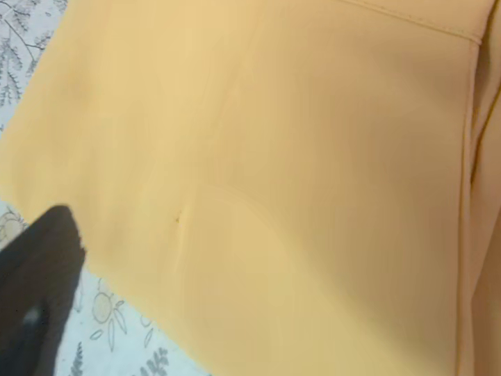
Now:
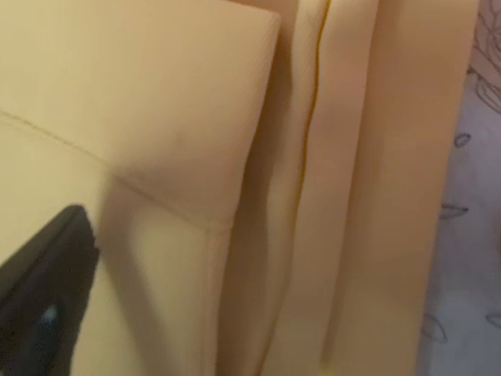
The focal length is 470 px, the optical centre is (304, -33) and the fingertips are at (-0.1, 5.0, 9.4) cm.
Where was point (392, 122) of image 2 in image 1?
out of view
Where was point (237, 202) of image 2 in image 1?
[484, 30]
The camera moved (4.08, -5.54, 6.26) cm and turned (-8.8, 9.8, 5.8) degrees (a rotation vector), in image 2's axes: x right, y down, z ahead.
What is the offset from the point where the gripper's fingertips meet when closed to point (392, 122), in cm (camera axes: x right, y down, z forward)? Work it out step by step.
In image 1: out of view, so can't triangulate
Depth ≈ 10.1 cm
Right of the camera ≈ 1.9 cm
Down from the camera ≈ 3.1 cm
From the fingertips = (right, down, depth) - fingertips = (1.9, 3.1, 10.1) - (-0.1, 5.0, 9.4) = (2.0, -1.9, 0.7) cm
Between the fingers? maybe
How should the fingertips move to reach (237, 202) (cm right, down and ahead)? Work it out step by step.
In image 1: (484, 30)
Lens distortion: small
Corrected for the turn = (484, 30) rotated by (8.8, -9.8, -5.8) degrees = (397, -57)
Disparity in y = -57 - 202 = -259 px
Pixels from centre = -57 - (-33) = -24 px
Depth = (focal length * move down - pixels from centre * move ahead) / disparity = (470 * (-5.54) - (-24) * 6.26) / (-259) = (-2603.8 - (-150.24)) / (-259) = -2453.56 / (-259) = 9.5 cm
Right of the camera ≈ -1.3 cm
Down from the camera ≈ 4.4 cm
From the fingertips = (right, down, depth) - fingertips = (-1.3, 4.4, 9.5) - (-0.1, 5.0, 9.4) = (-1.2, -0.6, 0.1) cm
Between the fingers? yes
